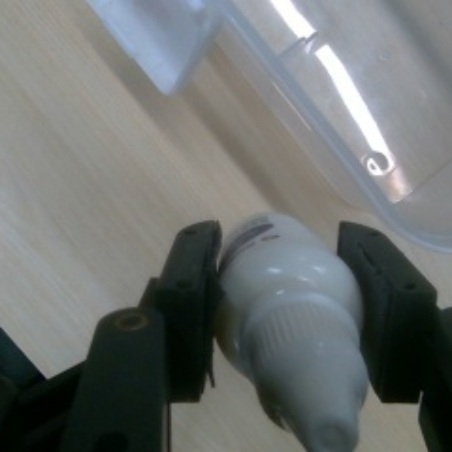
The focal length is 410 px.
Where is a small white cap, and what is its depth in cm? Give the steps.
Pixel: (307, 366)
Edges: (251, 377), (366, 377)
Size in pixels = 366 - 251 = 115 px
Actual size ≈ 1.9 cm
Distance from the camera = focal length × actual size / size in pixels = 410 × 1.9 / 115 = 6.8 cm
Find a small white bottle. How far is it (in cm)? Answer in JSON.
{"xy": [290, 311], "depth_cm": 7.3}
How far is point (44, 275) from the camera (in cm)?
25.1
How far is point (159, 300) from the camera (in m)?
0.075
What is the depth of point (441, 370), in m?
0.067
